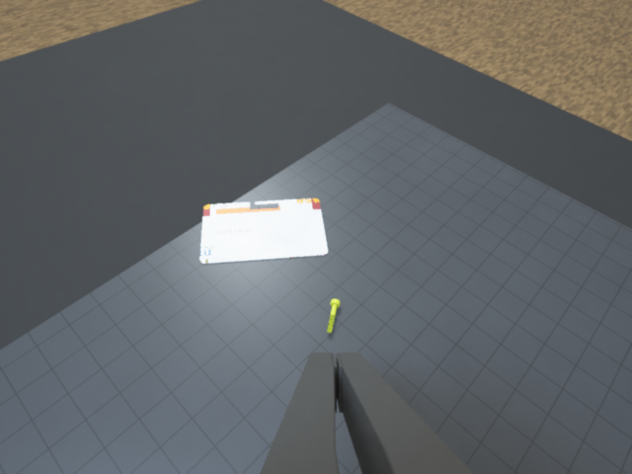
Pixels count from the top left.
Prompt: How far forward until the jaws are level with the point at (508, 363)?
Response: About 3.0 inches

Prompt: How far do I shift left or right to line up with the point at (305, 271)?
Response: Left by 0.5 inches

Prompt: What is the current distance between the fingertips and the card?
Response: About 6.0 inches

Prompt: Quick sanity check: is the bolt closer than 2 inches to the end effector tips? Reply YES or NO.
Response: NO

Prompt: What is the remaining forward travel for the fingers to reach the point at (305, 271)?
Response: About 4.4 inches

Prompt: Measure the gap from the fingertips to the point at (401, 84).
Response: About 13.9 inches

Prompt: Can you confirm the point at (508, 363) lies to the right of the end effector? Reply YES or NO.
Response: YES

